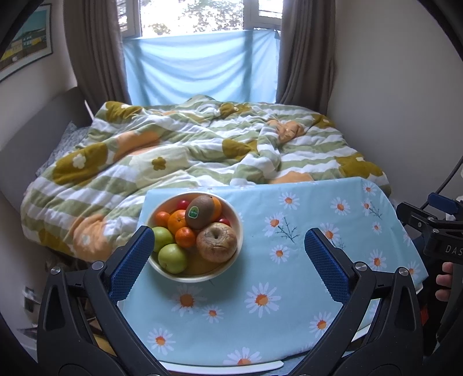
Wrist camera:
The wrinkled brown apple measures 7.0 cm across.
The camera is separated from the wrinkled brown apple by 27.2 cm.
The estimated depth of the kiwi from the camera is 29.8 cm.
